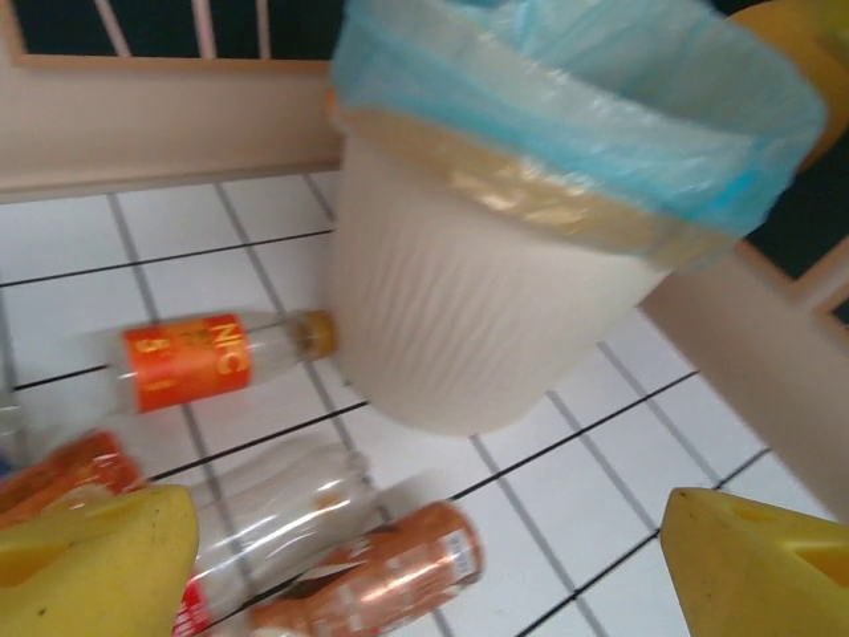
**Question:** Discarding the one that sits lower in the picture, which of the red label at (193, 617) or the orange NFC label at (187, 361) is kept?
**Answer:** the orange NFC label

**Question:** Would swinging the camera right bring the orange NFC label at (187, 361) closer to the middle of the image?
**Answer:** no

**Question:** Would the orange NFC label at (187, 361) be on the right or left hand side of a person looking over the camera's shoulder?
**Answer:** left

